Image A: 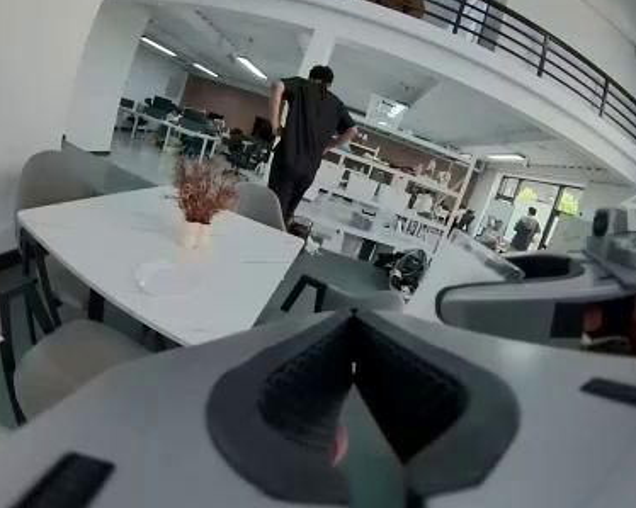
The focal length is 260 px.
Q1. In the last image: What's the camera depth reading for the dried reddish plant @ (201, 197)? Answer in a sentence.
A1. The camera is 0.66m from the dried reddish plant @ (201, 197).

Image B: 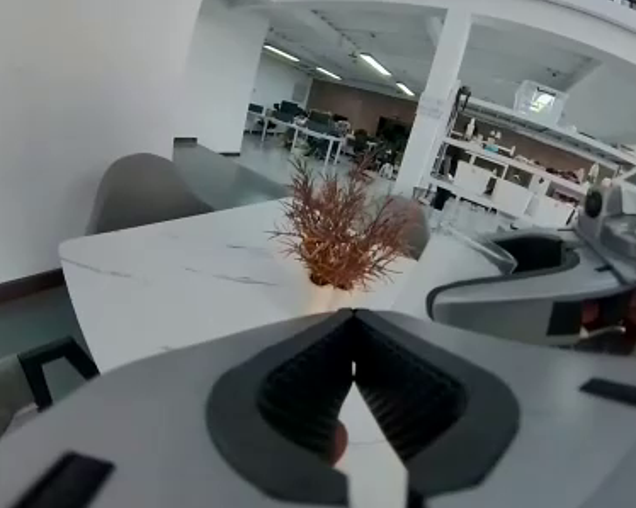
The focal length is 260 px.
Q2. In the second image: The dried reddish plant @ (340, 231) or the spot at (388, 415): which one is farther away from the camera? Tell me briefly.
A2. The dried reddish plant @ (340, 231), I'd say.

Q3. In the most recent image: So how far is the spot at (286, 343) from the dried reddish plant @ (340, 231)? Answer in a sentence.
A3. I'd say 0.27m.

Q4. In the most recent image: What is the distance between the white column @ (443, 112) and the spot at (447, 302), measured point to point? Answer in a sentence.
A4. I get 2.32m.

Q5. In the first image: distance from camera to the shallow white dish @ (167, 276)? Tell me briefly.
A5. About 0.59m from the camera.

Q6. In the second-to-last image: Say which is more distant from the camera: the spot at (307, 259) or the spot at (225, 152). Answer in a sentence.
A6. The spot at (225, 152) is the more distant one.

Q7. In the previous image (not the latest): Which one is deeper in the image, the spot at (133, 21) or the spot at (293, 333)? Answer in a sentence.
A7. The spot at (133, 21) is the more distant one.

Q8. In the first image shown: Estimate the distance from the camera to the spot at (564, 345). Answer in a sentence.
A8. It's roughly 0.09m from the lens.

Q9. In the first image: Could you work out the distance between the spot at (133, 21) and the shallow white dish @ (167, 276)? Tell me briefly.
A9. Straight line: 5.22m.

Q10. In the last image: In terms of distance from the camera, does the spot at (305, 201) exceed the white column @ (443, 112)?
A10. No

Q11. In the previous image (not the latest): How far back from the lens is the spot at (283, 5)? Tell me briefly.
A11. Estimated at 1.96m.

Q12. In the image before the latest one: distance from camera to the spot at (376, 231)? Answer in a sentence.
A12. It's about 3.07m away.

